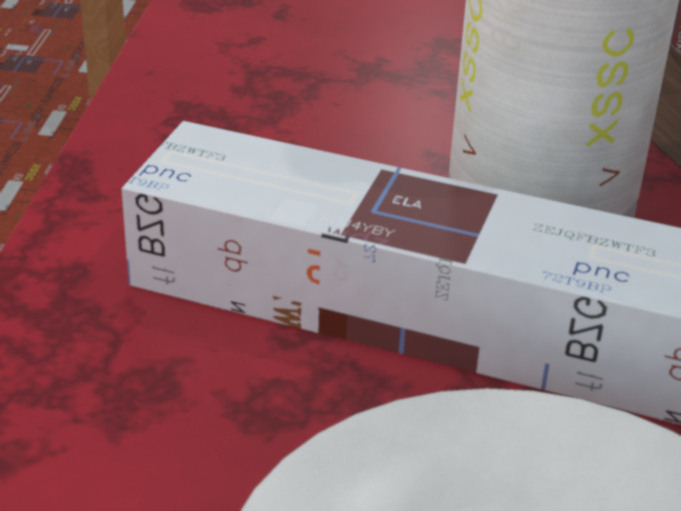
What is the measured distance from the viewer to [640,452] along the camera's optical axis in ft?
1.142

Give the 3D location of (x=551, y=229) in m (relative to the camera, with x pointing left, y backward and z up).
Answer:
(-0.063, -0.387, 0.008)

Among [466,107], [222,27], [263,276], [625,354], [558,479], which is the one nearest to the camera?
[558,479]

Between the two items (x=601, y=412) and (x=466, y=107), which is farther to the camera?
(x=466, y=107)

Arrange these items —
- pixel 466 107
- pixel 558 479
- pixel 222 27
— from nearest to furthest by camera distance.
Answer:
pixel 558 479, pixel 466 107, pixel 222 27

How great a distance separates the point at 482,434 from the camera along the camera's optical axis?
0.353 m

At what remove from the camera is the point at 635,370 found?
1.215 feet

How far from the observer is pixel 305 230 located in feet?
1.256

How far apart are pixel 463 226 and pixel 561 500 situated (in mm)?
88

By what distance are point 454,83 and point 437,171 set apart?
0.228 feet

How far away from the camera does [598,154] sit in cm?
41.4

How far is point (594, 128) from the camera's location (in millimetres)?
407

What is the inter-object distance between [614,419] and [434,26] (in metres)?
0.272

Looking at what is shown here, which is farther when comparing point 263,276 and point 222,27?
point 222,27

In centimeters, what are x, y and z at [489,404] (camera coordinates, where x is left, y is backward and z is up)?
(-4.1, -35.9, -4.1)

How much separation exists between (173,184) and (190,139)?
0.027m

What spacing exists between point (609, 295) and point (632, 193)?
0.280 feet

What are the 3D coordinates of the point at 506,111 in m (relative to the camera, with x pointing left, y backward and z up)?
(-0.052, -0.411, 0.045)

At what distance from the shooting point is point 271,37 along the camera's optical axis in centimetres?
56.8

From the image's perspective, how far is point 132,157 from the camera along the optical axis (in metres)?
0.483

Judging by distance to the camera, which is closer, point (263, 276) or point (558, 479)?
point (558, 479)

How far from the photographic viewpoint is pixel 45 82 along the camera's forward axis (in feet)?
7.363

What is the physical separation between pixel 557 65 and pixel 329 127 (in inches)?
5.22
